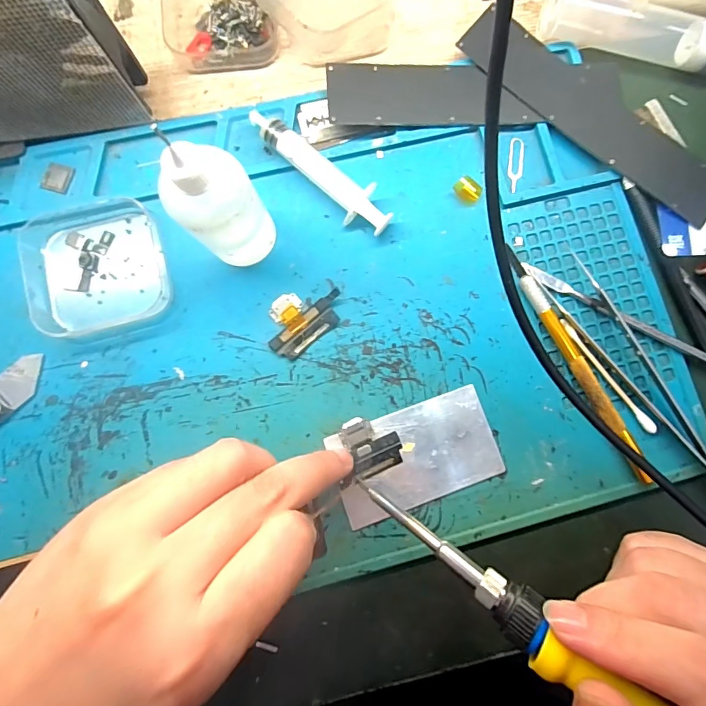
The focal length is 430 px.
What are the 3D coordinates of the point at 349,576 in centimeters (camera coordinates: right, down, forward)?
(0.0, 10.4, 21.5)

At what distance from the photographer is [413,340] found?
0.729 feet

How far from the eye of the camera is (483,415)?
0.712 ft

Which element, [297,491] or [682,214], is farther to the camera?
[682,214]

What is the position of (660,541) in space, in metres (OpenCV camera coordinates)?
(0.127, 0.076, 0.176)

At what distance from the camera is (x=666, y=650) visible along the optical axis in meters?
0.134

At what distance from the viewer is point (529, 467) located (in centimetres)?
21.5

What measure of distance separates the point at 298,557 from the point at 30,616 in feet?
0.263

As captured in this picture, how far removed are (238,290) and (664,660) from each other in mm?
220

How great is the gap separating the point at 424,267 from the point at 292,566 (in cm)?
15.0

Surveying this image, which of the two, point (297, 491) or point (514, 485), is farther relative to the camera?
point (514, 485)

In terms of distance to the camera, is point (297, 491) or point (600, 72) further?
point (600, 72)

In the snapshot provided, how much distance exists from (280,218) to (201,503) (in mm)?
143

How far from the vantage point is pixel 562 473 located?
21.4 cm

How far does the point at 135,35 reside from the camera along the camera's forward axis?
0.801ft

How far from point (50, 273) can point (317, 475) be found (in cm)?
16.8

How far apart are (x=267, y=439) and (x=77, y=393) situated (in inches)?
3.78

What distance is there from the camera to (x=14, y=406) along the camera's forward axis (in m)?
0.225

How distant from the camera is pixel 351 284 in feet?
0.741

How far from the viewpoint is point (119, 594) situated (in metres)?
0.136

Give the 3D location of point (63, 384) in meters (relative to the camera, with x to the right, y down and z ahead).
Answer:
(-0.141, 0.014, 0.228)
